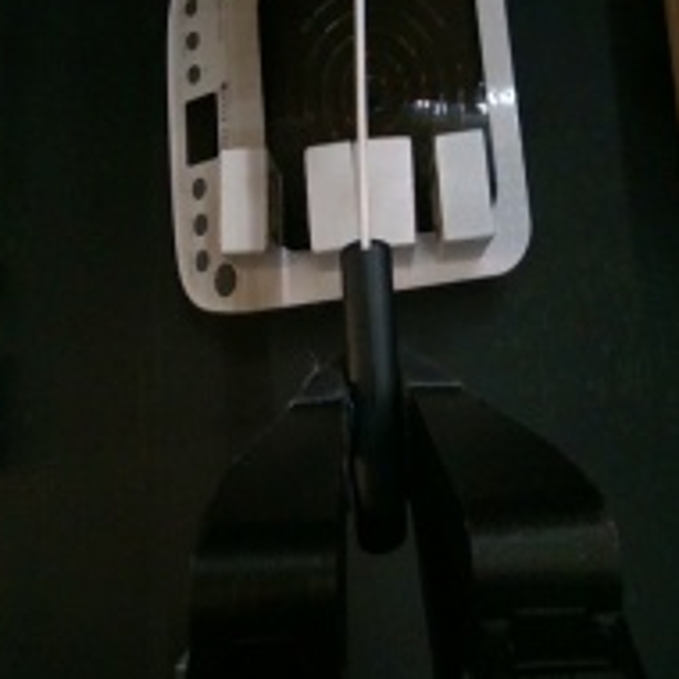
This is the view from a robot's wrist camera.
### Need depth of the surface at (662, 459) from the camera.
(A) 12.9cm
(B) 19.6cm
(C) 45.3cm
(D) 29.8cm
(D)

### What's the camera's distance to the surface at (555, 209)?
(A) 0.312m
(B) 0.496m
(A)

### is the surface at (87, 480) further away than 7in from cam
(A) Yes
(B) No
(A)

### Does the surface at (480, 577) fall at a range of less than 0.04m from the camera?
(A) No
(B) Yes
(A)

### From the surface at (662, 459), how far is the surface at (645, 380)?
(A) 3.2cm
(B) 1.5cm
(A)

